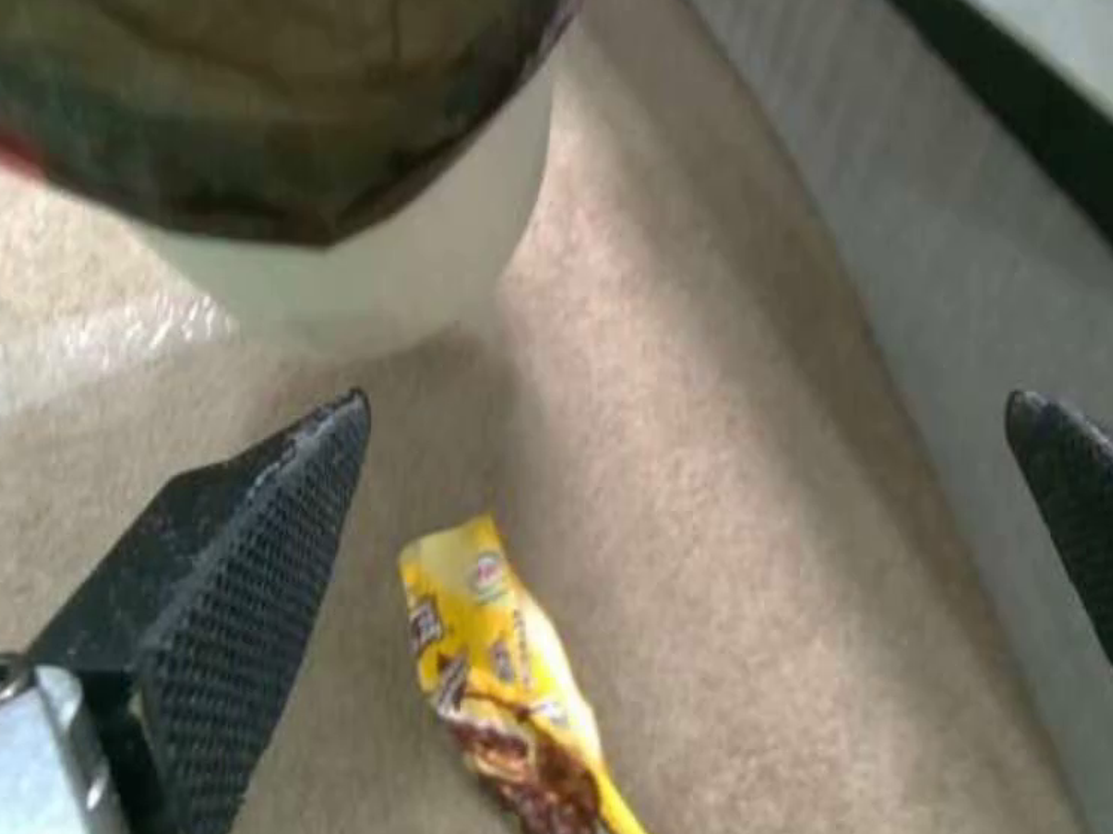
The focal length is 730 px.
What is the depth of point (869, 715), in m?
0.444
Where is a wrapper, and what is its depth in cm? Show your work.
Pixel: (526, 702)
Edge pixels: (461, 748), (582, 689)
Size in pixels = √((582 - 461)² + (748 - 689)²) = 135 px
Physical size ≈ 7.2 cm
Distance = focal length · physical size / size in pixels = 730 · 7.2 / 135 = 38.9 cm
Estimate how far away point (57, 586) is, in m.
0.418
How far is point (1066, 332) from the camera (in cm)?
33.1
